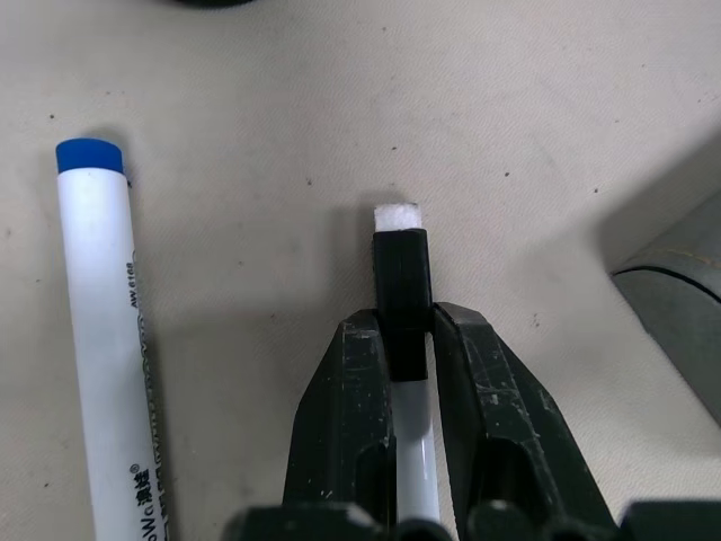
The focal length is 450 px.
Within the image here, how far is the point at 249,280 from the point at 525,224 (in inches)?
2.81

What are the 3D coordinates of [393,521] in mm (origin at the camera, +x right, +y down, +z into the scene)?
(5, 36, 64)

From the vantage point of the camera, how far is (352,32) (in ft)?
0.39

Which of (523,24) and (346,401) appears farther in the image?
(523,24)

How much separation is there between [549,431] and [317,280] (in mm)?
63

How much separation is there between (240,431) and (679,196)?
0.13 meters

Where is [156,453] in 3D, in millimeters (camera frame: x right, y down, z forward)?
(-46, 41, 98)

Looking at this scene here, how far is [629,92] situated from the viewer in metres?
0.12

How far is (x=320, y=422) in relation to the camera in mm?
67

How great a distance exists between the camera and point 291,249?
11.0 centimetres

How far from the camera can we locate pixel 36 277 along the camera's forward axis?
0.342 feet

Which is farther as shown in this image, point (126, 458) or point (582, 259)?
point (582, 259)

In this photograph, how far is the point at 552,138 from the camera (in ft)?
0.39

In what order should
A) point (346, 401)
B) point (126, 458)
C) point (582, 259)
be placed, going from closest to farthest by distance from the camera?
point (346, 401) < point (126, 458) < point (582, 259)

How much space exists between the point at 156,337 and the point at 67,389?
2.3cm

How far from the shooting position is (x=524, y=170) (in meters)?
0.12

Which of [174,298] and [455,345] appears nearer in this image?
[455,345]

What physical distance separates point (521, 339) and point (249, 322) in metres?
0.07

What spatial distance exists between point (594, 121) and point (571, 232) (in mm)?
33

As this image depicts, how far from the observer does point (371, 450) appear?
62 millimetres

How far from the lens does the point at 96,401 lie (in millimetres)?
93

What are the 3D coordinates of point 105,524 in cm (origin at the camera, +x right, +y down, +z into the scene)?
(-5.3, 5.3, 9.1)

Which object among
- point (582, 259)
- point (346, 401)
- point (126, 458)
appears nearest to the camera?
point (346, 401)
